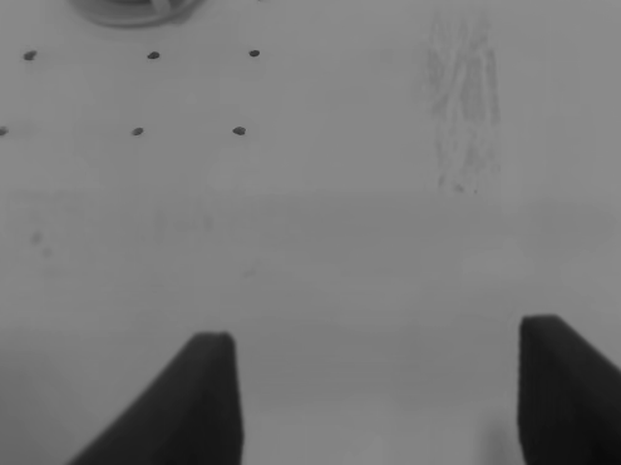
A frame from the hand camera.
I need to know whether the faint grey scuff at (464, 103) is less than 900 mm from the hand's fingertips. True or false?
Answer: true
